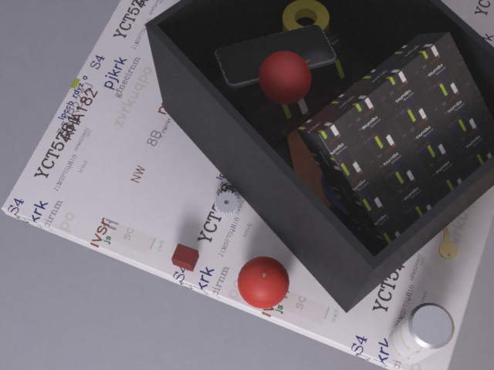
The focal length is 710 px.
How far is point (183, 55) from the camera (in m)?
0.843
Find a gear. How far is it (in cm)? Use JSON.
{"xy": [226, 203], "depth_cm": 100.6}
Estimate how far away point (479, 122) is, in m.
0.869
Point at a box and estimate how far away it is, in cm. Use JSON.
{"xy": [402, 136], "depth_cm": 83.2}
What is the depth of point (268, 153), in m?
0.795
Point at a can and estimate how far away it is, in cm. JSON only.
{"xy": [421, 334], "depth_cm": 80.5}
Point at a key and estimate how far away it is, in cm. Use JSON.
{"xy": [448, 247], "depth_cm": 98.0}
